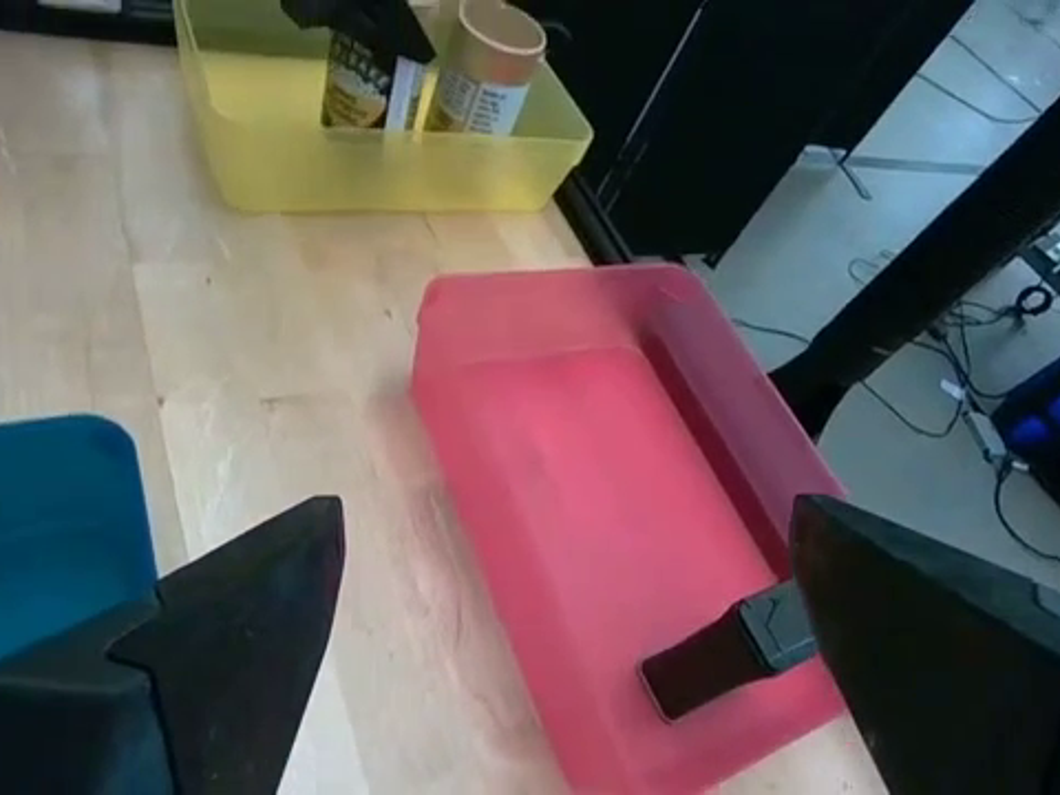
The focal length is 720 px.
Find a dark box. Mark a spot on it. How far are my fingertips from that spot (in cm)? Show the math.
Where the fingertips would meet: at (567, 523), depth ≈ 10.9 cm
Dark box: at (732, 650), depth ≈ 29.3 cm
Ahead = object depth - fingertip depth = 29.3 - 10.9 = 18.4 cm
Right of the fingertips ≈ 8.5 cm
Down from the fingertips ≈ 8.4 cm
Total distance = √(ahead² + right² + down²) = √(18.4² + 8.5² + 8.4²) = 21.9 cm
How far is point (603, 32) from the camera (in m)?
1.34
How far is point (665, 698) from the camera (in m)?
0.33
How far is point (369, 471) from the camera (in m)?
0.36
